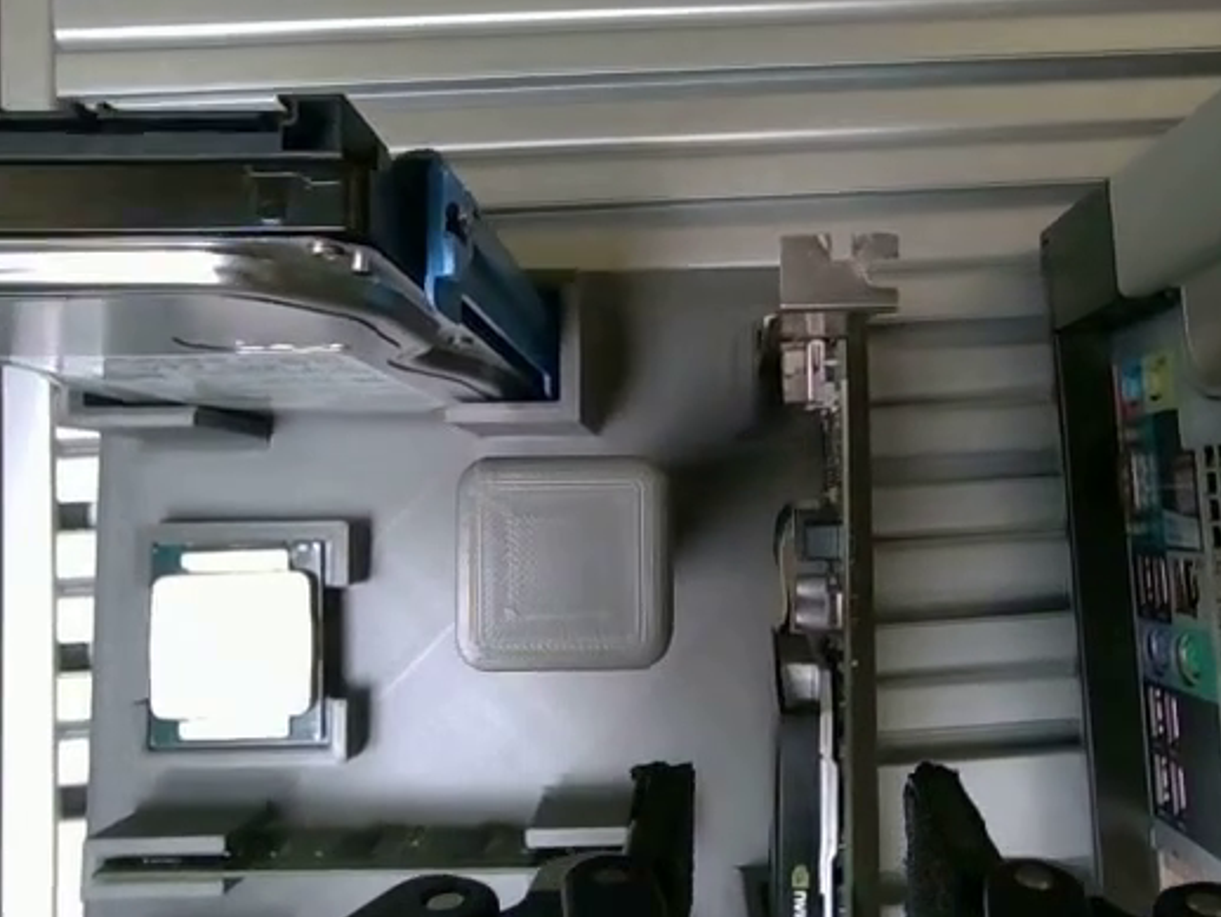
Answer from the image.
If a grasp were aimed at the exact centre of this view, on which side of the gpu would the gripper close, right or left?
Answer: left
If a person described the square grey block at 566,566 as being to the left of the gpu here, did they make an error?
Answer: no
If the robot pushed the CPU sideways toward the square grey block at 566,566, would it push to the left or right, as seen by the camera?
Answer: right
After spinning the image a half circle, would the CPU lie left or right of centre?
Answer: right
Imagine walking toward the camera from a point far beyond both objects along its line of sight. Which would you reach first, the square grey block at 566,566 or the CPU?
Answer: the CPU
